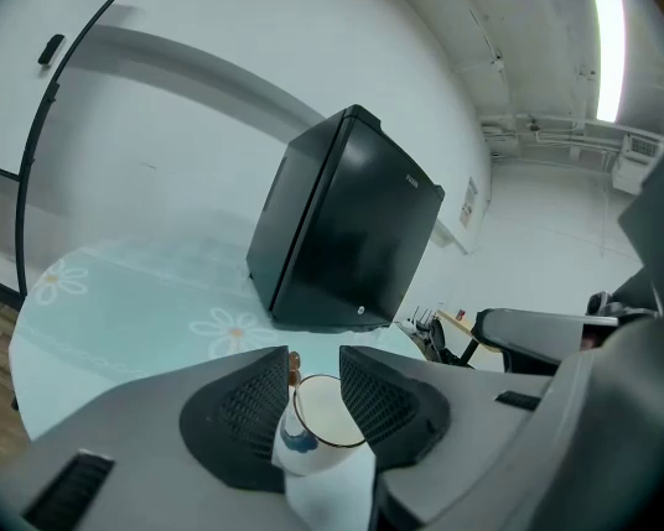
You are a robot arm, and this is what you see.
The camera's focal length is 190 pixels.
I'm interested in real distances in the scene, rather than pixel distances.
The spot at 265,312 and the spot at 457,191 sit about 2.145 m from each other.
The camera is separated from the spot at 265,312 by 0.414 m.
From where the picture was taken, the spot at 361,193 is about 0.352 m away.
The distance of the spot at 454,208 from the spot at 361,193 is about 1.910 m.
